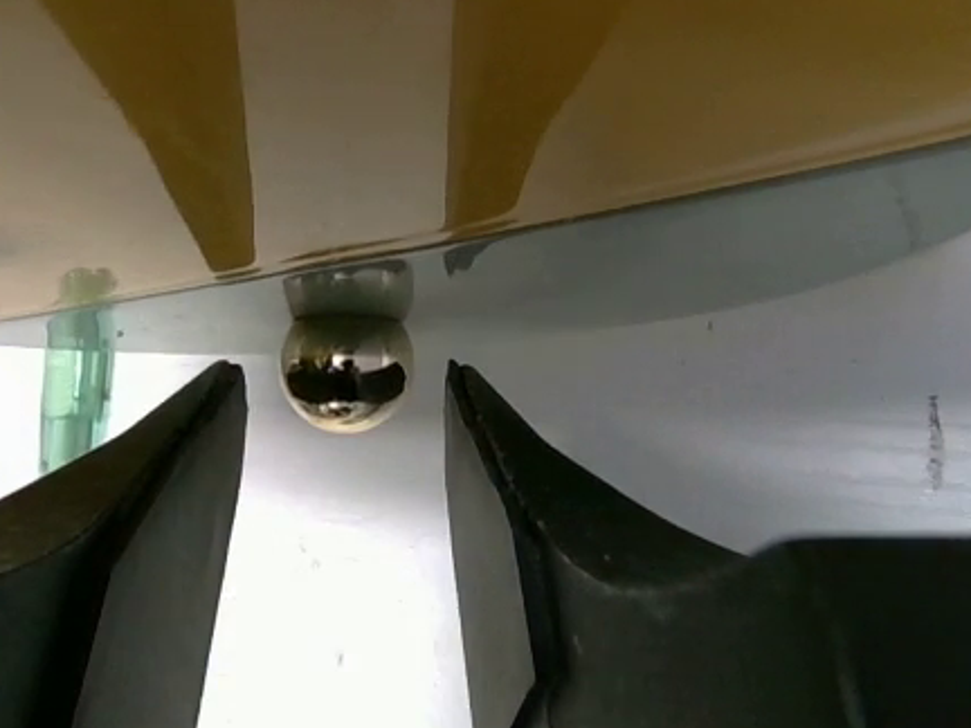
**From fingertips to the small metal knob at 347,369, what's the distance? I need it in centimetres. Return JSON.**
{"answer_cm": 0.7}

